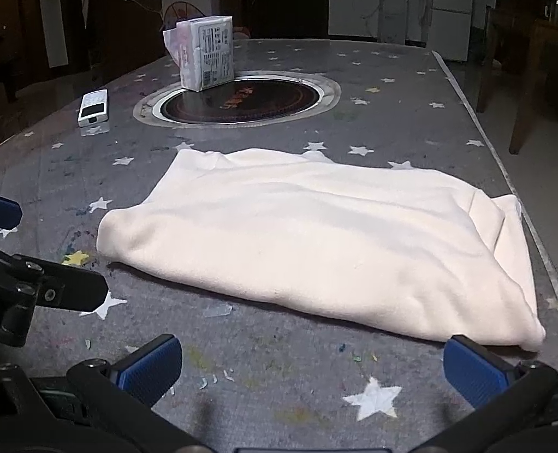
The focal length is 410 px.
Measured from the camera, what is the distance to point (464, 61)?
4.022 meters

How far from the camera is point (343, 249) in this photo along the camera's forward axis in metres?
0.228

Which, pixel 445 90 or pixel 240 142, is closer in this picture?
pixel 240 142

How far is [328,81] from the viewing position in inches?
25.36

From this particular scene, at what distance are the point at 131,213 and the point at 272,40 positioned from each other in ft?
3.083

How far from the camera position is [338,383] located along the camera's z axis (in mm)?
185

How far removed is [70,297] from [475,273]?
200 millimetres

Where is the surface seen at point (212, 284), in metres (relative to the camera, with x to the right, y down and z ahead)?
(-0.039, 0.033, 0.232)

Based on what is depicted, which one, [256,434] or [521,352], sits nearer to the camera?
[256,434]

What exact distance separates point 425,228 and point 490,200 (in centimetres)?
7.4

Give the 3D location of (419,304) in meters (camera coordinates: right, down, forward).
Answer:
(0.073, 0.041, 0.201)

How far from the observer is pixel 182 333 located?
215 millimetres

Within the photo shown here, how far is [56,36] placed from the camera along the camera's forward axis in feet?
12.949

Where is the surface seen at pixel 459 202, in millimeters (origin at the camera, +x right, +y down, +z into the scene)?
(130, -18, 272)

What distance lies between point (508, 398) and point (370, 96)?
56.0 centimetres

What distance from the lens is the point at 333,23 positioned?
14.567 feet

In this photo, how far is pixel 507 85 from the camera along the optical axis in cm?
326.4

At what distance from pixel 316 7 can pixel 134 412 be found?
16.654 ft

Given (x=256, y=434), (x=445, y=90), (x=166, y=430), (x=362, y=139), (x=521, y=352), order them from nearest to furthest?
(x=166, y=430)
(x=256, y=434)
(x=521, y=352)
(x=362, y=139)
(x=445, y=90)

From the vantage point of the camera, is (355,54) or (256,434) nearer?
(256,434)

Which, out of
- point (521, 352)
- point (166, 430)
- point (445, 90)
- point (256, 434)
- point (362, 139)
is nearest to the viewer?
point (166, 430)

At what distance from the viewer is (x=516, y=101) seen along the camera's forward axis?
111.81 inches

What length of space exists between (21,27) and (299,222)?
5154mm
